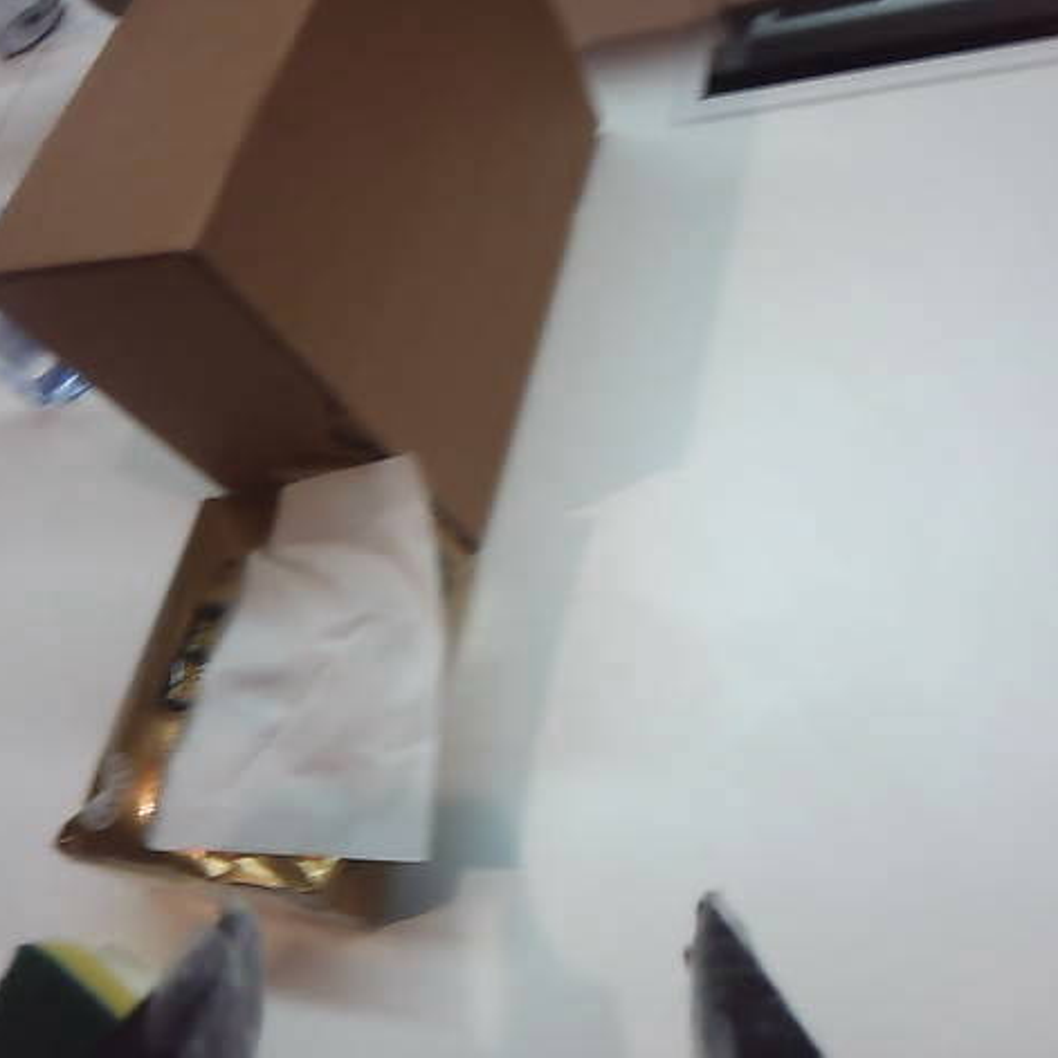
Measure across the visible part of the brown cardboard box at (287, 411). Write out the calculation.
True size ≈ 16.7 cm
Edges: (49, 344), (500, 472)
Size in pixels = √((500 - 49)² + (472 - 344)²) = 469 px
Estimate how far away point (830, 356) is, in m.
0.401
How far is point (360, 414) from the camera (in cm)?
32.9
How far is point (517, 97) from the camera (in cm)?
41.8
